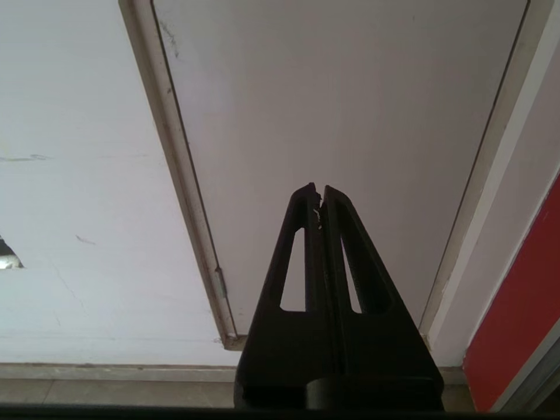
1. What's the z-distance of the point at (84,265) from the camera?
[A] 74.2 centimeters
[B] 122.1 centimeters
B
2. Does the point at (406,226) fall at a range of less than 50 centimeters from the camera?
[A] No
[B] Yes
A
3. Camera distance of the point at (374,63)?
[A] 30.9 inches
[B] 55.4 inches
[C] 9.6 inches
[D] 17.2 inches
A
